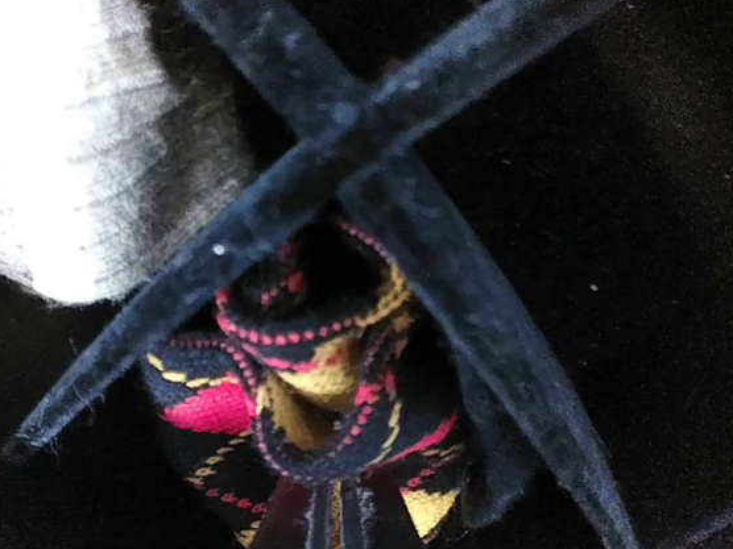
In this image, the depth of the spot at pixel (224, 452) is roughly 71 mm.
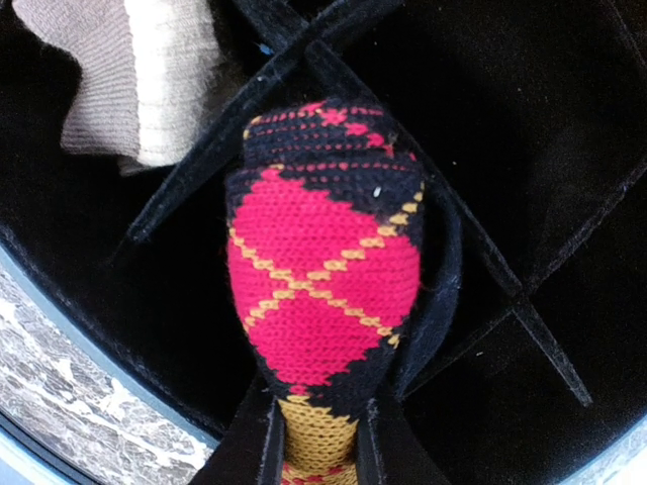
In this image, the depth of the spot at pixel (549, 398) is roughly 116 mm.
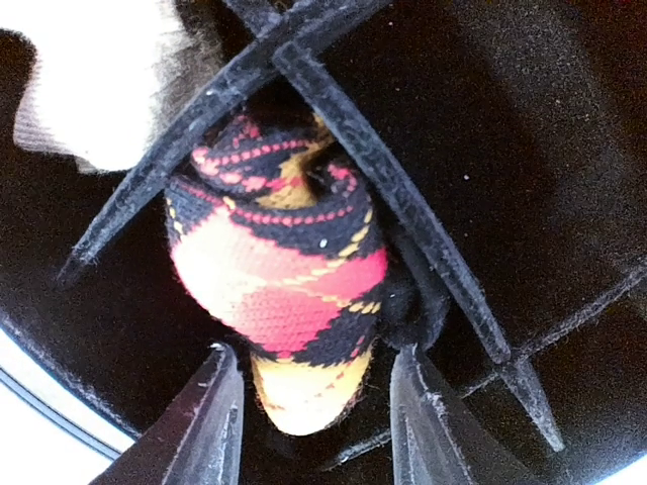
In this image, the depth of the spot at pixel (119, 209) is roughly 62 mm.
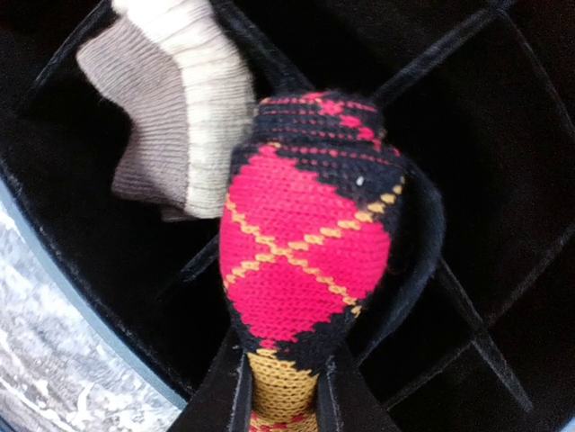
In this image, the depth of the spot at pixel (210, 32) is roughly 72 mm.
